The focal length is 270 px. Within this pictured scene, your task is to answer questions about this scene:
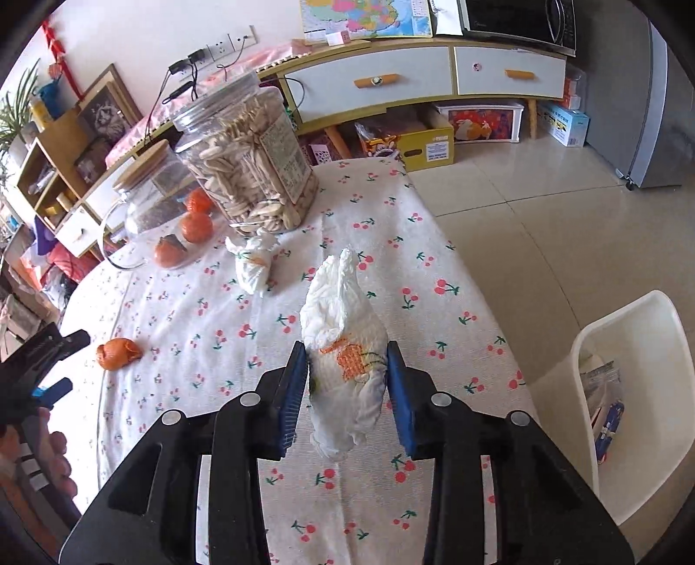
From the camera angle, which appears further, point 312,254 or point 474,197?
point 474,197

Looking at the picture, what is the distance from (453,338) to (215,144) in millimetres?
231

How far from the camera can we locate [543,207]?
1.904ft

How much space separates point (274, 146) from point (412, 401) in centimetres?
21.3

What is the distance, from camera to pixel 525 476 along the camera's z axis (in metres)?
0.041

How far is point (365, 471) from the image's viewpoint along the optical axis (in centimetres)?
12.8

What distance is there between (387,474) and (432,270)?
14.7 centimetres

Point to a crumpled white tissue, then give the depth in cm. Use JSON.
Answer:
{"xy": [343, 313], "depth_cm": 11.3}

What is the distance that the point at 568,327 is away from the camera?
40.7cm

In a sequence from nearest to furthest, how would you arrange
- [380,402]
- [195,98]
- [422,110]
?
[380,402] < [195,98] < [422,110]

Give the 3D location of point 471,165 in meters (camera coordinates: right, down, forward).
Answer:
(0.392, -0.372, 0.723)

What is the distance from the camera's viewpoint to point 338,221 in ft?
0.793

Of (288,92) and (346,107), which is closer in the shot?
(288,92)

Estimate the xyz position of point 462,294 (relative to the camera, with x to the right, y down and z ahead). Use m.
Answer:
(0.083, 0.008, 0.183)

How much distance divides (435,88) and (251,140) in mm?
710

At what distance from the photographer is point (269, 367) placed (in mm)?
181

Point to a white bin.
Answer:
[630,326]

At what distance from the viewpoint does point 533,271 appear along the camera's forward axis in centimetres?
49.6

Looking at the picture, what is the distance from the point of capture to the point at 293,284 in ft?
0.705
